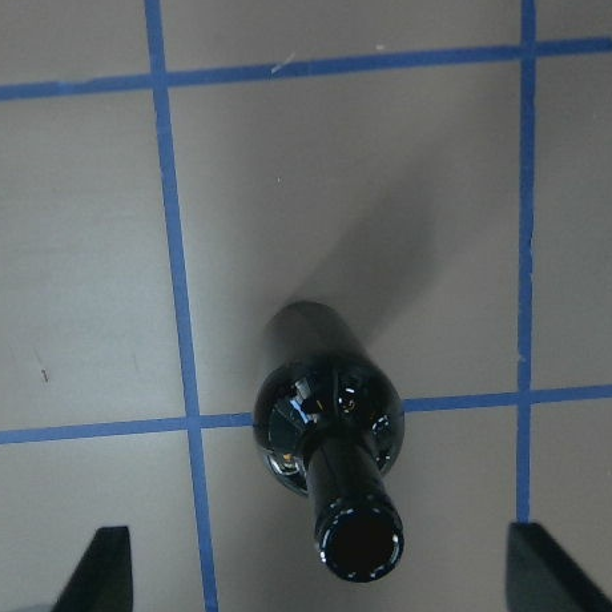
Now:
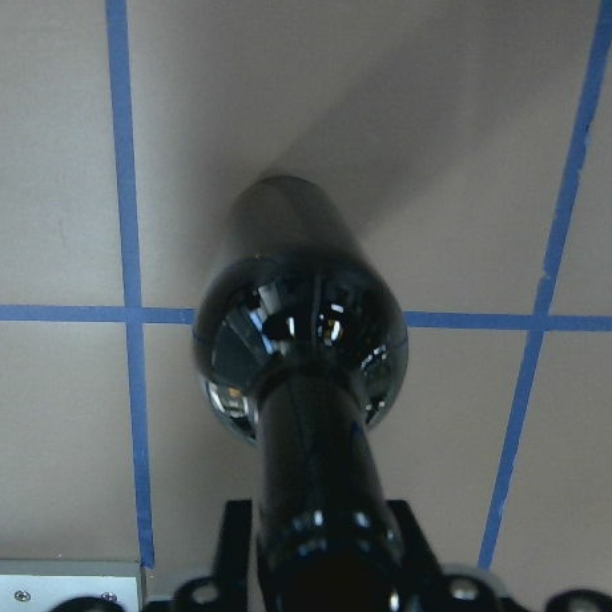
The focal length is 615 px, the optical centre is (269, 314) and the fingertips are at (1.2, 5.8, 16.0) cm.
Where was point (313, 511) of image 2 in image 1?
[341, 498]
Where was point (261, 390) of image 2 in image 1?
[304, 450]
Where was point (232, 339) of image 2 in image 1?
[280, 420]
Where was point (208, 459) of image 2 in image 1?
[263, 549]
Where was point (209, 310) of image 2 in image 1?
[263, 403]
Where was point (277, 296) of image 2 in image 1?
[308, 386]
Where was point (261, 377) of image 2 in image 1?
[302, 440]
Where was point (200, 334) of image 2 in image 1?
[257, 421]
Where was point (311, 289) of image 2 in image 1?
[331, 379]
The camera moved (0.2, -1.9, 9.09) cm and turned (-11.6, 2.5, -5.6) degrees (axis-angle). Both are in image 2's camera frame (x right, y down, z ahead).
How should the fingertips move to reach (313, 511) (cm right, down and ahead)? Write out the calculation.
Same point in image 1: (341, 498)
Lens distortion: small
With the camera's turn undone = (341, 498) rotated by (11.6, -2.5, 5.6) degrees = (300, 373)
Disparity in y = 373 - 511 = -138 px
Pixels from centre = 373 - 314 = 59 px
Depth = (focal length * move down - pixels from centre * move ahead) / disparity = (615 * (-1.9) - 59 * 9.09) / (-138) = (-1168.5 - 536.31) / (-138) = -1704.81 / (-138) = 12.4 cm
Right of the camera = (x - centre x) * depth / focal length = (313 - 269) * 12.4 / 615 = 0.9 cm
Down from the camera = (y - centre y) * depth / focal length = (511 - 314) * 12.4 / 615 = 4.0 cm
From the fingertips = (right, down, depth) - fingertips = (0.9, 4.0, 12.4) - (1.2, 5.8, 16.0) = (-0.3, -1.8, -3.6) cm
Is that point where the fingertips would close? no
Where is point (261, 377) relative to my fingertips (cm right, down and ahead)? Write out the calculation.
Same point in image 1: (302, 440)
Lens distortion: small
With the camera's turn undone = (302, 440) rotated by (11.6, -2.5, 5.6) degrees = (269, 315)
Disparity in y = 315 - 377 = -62 px
Pixels from centre = 315 - 314 = 1 px
Depth = (focal length * move down - pixels from centre * move ahead) / disparity = (615 * (-1.9) - 1 * 9.09) / (-62) = (-1168.5 - 9.09) / (-62) = -1177.59 / (-62) = 19.0 cm
Right of the camera = (x - centre x) * depth / focal length = (261 - 269) * 19.0 / 615 = -0.2 cm
Down from the camera = (y - centre y) * depth / focal length = (377 - 314) * 19.0 / 615 = 1.9 cm
From the fingertips = (right, down, depth) - fingertips = (-0.2, 1.9, 19.0) - (1.2, 5.8, 16.0) = (-1.4, -3.9, 3.0) cm
Is that point where the fingertips would close? no
